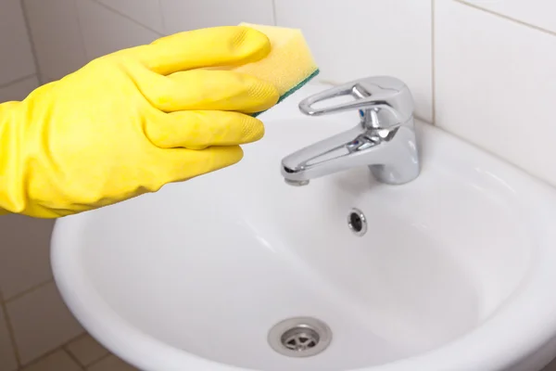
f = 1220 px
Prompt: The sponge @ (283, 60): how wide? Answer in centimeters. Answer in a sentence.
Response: To grasp the sponge @ (283, 60), the gripper must open about 6.5 centimetres.

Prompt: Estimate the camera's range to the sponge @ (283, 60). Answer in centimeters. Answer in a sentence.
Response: The sponge @ (283, 60) is at a depth of 103.3 centimetres.

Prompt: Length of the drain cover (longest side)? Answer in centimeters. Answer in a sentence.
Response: Physically, the drain cover is about 6.0 centimetres in length.

